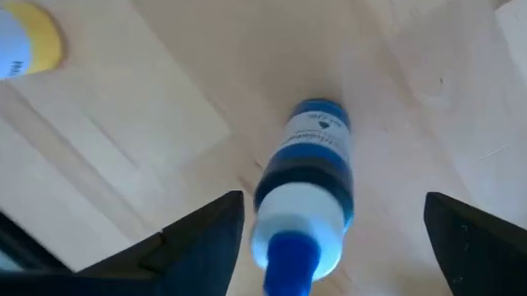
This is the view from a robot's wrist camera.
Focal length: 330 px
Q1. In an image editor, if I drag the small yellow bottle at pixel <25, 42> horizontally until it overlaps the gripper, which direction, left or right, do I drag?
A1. right

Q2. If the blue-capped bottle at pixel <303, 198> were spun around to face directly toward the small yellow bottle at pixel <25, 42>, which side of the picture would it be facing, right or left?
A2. left

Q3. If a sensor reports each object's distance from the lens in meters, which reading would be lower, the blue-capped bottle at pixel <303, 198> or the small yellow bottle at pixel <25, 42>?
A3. the blue-capped bottle

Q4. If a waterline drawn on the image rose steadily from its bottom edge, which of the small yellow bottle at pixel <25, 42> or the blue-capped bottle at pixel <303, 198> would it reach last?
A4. the small yellow bottle

